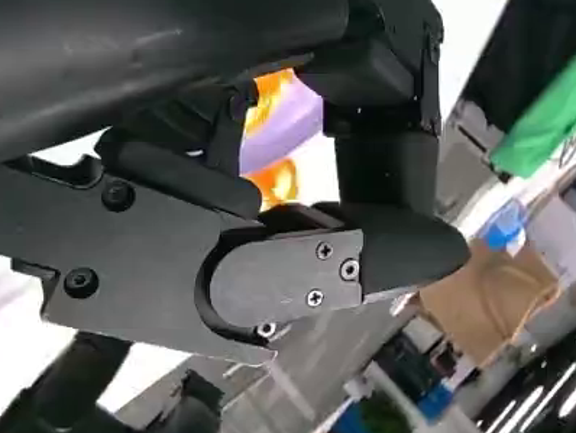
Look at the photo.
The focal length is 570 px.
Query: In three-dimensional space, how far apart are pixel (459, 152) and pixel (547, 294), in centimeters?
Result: ~55.3 cm
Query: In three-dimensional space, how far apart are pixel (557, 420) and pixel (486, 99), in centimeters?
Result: ~529.8 cm
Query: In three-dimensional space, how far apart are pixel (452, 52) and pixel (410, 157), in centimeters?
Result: ~51.9 cm
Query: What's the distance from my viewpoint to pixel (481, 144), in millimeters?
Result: ~948 mm
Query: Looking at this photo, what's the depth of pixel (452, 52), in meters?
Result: ~0.593 m
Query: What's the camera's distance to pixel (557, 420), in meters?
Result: ~5.193 m
